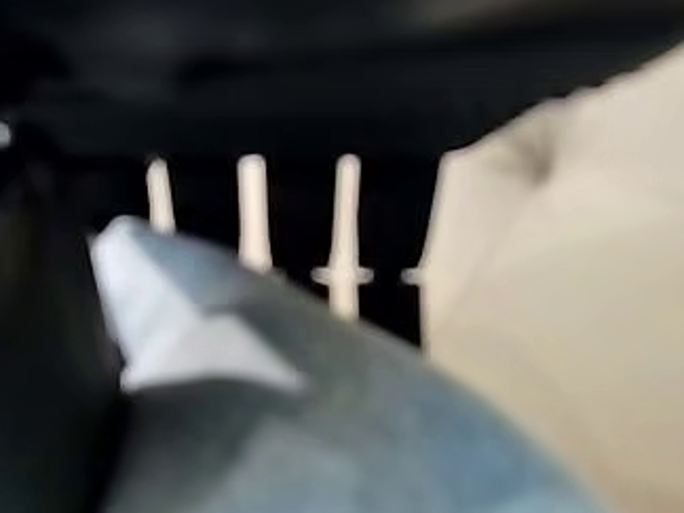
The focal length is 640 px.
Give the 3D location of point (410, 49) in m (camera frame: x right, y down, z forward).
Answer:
(0.006, -0.018, 0.057)

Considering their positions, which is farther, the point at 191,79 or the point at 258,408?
the point at 258,408

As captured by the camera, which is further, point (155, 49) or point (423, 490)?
point (423, 490)

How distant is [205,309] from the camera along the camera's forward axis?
0.334 feet

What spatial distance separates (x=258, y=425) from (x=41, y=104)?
5.1 centimetres

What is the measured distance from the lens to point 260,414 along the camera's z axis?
0.090 metres

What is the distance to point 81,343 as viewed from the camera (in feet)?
0.236

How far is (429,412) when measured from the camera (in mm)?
94

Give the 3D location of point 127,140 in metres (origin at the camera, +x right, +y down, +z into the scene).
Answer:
(-0.023, -0.012, 0.068)

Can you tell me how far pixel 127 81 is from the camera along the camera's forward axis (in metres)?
0.058

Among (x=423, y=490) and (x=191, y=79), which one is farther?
(x=423, y=490)

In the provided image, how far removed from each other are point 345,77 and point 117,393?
0.053 metres

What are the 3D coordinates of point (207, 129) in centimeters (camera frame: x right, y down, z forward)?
(-1.4, -1.3, 6.6)

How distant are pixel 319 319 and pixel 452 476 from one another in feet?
0.100

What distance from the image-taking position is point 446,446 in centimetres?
9.1

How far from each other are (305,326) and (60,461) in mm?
42

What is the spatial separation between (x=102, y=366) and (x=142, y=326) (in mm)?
21

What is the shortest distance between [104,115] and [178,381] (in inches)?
1.76

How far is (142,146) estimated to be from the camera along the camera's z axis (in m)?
0.068

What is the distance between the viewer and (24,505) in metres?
0.067

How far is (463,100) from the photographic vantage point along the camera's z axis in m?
0.062
